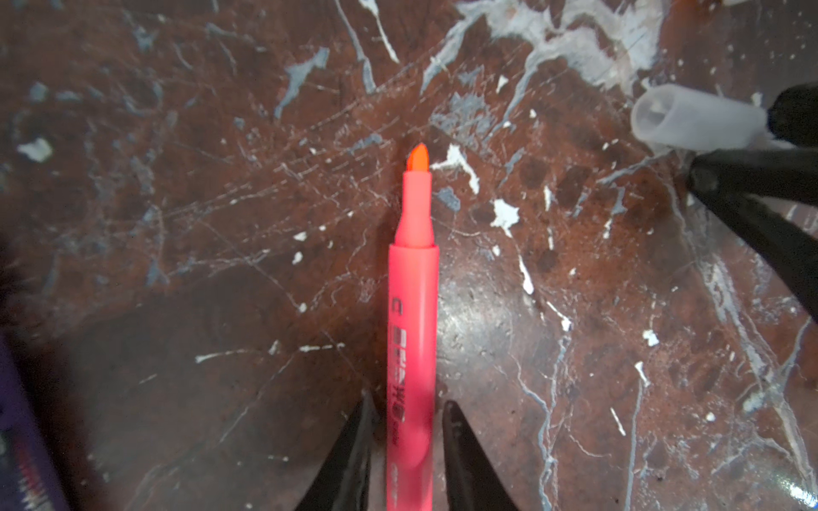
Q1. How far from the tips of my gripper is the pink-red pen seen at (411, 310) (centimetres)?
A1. Estimated at 3.8 cm.

